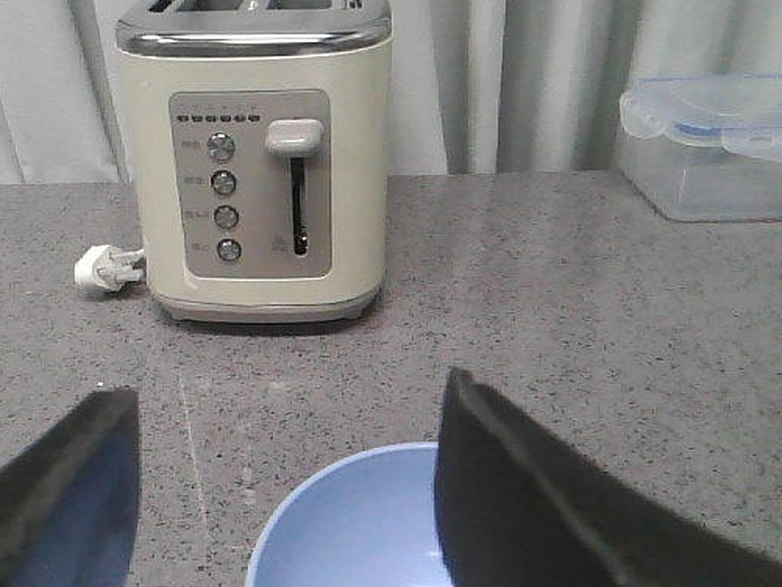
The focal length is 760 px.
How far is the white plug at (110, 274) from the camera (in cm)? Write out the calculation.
True size ≈ 3.0 cm
Endpoints: (110, 245), (110, 291)
Size in the image = 291 - 245 = 46 px
Depth = focal length * true size / size in the image = 760 * 3.0 / 46 = 49.6 cm
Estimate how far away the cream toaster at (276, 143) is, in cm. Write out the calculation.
True size ≈ 14.2 cm
Endpoints: (127, 143), (387, 143)
Size in the image = 387 - 127 = 260 px
Depth = focal length * true size / size in the image = 760 * 14.2 / 260 = 41.5 cm
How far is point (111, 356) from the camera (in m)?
0.455
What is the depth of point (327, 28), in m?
0.382
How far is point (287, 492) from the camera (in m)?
0.356
